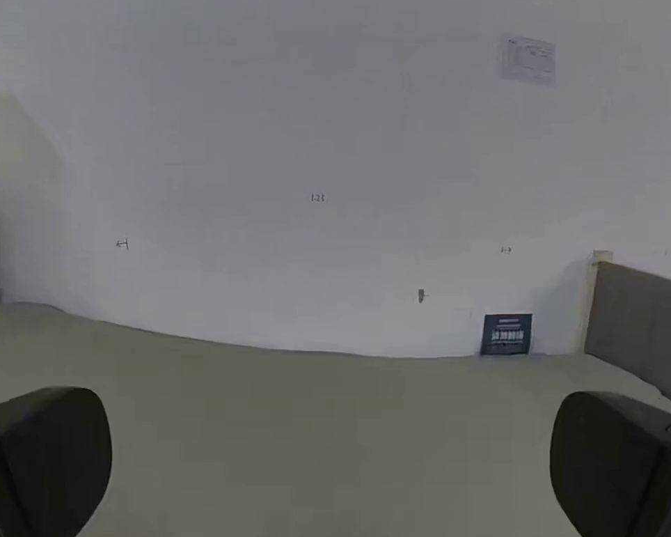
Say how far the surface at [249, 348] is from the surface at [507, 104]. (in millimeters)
~1119 millimeters.
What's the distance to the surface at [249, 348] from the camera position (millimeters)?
~1193 millimeters.
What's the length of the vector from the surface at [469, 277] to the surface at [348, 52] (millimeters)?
~803 millimeters.
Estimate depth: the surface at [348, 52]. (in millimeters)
~1084 millimeters.
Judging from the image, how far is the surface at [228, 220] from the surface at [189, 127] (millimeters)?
~319 millimeters.
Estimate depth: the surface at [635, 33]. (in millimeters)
~1050 millimeters.
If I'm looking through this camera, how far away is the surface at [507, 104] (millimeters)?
~1115 millimeters.
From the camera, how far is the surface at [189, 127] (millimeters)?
~1127 millimeters.
